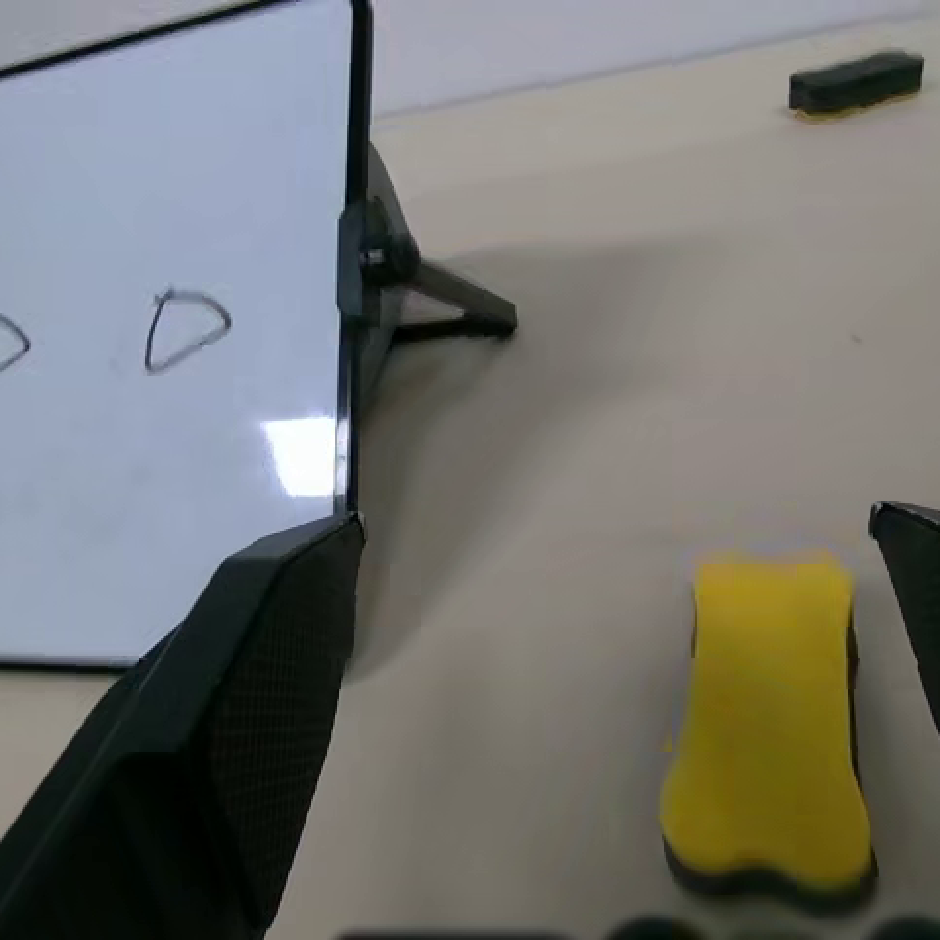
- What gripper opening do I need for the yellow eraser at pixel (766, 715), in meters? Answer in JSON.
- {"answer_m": 0.032}
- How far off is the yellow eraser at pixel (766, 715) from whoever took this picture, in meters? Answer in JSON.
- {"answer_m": 0.145}
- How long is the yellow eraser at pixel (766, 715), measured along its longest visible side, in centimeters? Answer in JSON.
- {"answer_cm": 6.5}
